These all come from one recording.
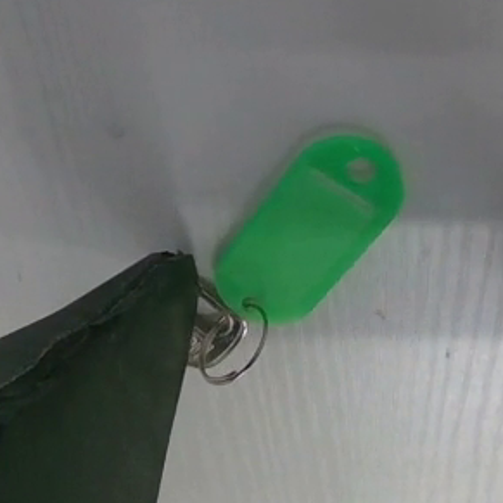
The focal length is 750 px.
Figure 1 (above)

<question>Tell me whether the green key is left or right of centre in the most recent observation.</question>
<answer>right</answer>
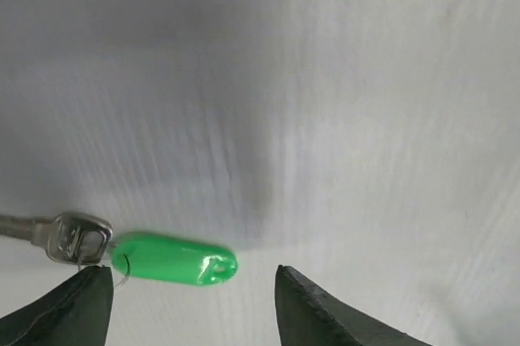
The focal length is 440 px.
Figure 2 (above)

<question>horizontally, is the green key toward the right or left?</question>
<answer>left</answer>
